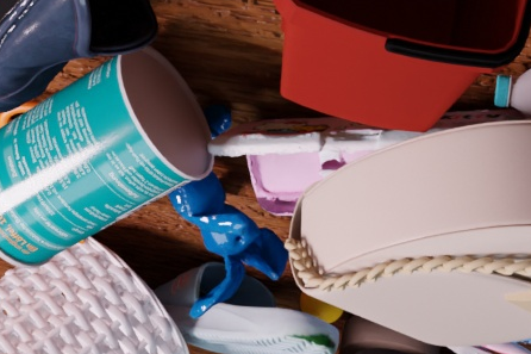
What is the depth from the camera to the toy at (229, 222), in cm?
82.3
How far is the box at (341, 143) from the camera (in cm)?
72.8
